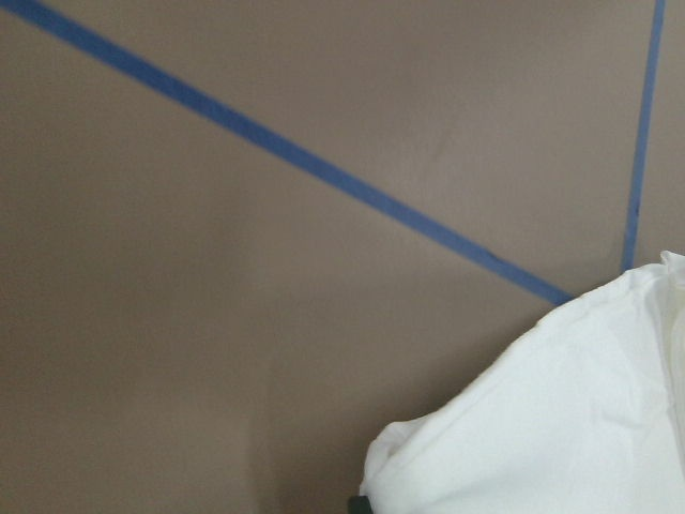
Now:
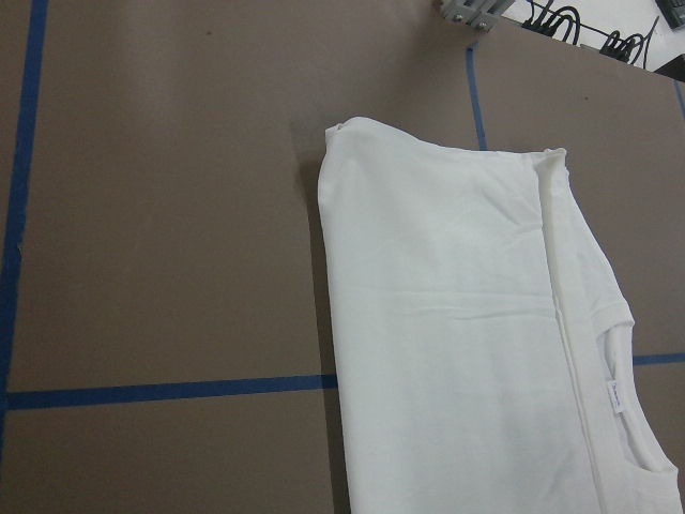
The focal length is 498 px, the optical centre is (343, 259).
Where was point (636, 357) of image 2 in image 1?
out of view
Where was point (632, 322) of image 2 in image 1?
out of view
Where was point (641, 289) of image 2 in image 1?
out of view
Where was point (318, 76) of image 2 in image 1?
out of view
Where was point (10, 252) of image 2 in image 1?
out of view
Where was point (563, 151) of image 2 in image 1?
out of view
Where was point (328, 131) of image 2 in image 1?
out of view
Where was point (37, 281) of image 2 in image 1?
out of view
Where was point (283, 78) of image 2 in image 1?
out of view
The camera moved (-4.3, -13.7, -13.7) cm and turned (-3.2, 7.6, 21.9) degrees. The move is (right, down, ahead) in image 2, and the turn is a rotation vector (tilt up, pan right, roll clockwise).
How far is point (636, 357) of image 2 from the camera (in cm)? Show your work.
Same point in image 1: out of view, so can't triangulate
Depth by eye ~ 52.5 cm
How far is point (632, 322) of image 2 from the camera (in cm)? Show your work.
Same point in image 1: out of view, so can't triangulate
Depth by eye ~ 53.1 cm
